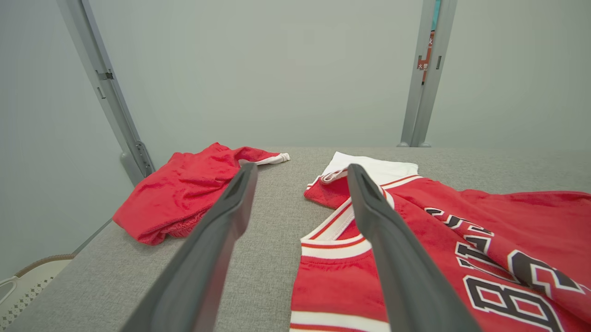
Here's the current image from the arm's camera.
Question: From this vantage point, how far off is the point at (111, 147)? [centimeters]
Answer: 69.7 cm.

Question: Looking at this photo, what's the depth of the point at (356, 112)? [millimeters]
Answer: 700 mm.

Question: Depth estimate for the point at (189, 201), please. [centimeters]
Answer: 27.2 cm.

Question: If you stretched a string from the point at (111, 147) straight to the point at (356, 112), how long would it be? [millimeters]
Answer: 778 mm.

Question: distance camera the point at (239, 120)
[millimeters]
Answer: 763 mm.

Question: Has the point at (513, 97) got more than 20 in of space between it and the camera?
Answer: Yes.

